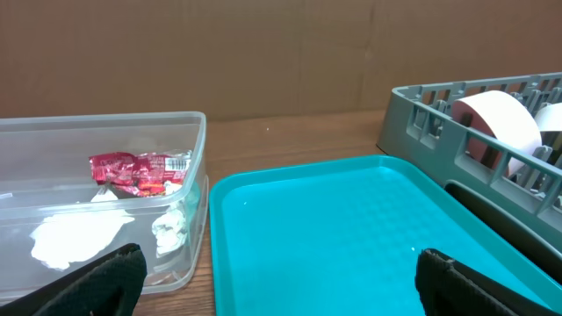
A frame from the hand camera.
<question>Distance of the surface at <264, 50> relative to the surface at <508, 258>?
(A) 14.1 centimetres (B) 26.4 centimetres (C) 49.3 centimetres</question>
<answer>(C) 49.3 centimetres</answer>
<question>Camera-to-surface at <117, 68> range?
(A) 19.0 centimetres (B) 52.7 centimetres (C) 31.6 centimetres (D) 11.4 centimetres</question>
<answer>(B) 52.7 centimetres</answer>
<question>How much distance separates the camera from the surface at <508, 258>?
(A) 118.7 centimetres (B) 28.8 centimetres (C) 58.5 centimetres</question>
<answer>(B) 28.8 centimetres</answer>
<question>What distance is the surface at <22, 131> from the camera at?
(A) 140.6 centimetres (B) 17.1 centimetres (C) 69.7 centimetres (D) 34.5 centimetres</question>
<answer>(D) 34.5 centimetres</answer>
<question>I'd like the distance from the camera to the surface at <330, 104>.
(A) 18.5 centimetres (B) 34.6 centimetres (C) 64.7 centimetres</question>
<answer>(C) 64.7 centimetres</answer>
